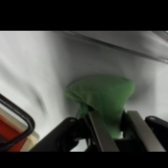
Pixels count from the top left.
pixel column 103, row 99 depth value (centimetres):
12.0
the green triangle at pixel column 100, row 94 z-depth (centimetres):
12.1
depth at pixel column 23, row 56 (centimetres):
14.8
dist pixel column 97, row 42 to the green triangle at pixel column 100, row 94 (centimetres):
6.5
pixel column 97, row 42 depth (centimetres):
14.5
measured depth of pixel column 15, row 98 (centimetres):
16.3
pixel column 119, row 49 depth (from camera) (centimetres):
14.7
